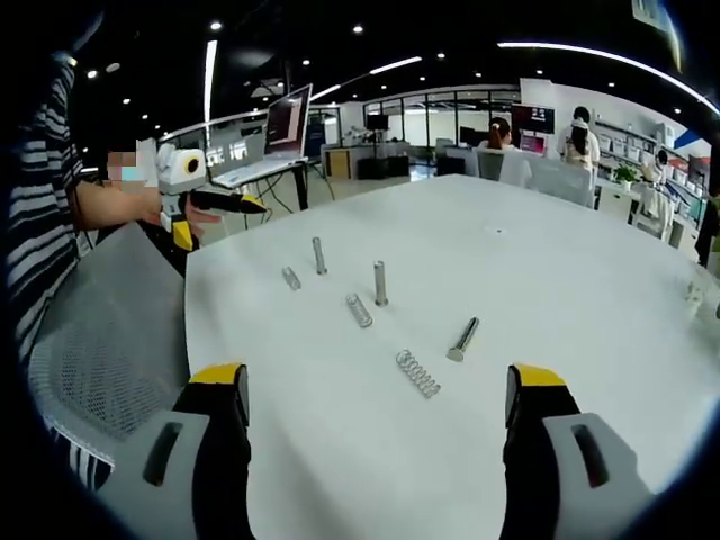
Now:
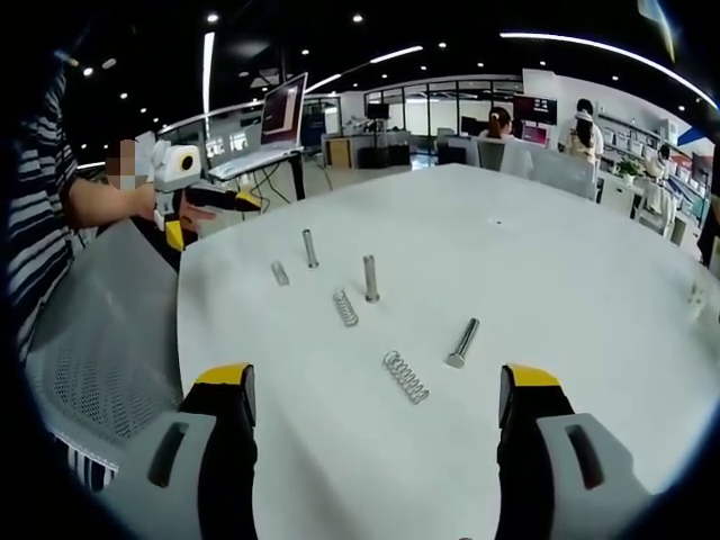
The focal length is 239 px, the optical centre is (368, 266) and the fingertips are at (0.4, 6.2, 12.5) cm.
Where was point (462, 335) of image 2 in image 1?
[463, 332]
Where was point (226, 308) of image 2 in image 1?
[236, 312]
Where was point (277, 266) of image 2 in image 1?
[288, 271]
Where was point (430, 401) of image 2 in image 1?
[439, 395]
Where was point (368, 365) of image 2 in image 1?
[381, 363]
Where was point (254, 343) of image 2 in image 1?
[267, 345]
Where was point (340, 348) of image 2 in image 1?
[353, 348]
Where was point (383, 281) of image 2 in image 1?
[391, 286]
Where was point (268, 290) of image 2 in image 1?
[279, 295]
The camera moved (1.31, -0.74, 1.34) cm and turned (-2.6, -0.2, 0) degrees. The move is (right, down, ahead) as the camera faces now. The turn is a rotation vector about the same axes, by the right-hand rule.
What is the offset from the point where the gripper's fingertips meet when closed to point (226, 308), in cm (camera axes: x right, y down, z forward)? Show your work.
Match in image 1: (236, 312)
Lens distortion: too large to triangulate
Depth: about 28.4 cm
Right of the camera: about -19.5 cm
Down from the camera: about 5.8 cm
Offset = (right, down, depth) - fingertips = (-19.5, 5.8, 28.4) - (0.4, 6.2, 12.5) = (-19.9, -0.4, 15.9) cm
Would closing now pinch that exact spot? no
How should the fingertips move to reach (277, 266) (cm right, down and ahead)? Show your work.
Match in image 1: (288, 271)
Lens distortion: too large to triangulate
Depth: about 34.6 cm
Right of the camera: about -13.9 cm
Down from the camera: about -0.1 cm
Offset = (right, down, depth) - fingertips = (-13.9, -0.1, 34.6) - (0.4, 6.2, 12.5) = (-14.3, -6.3, 22.1) cm
Would closing now pinch that exact spot? no
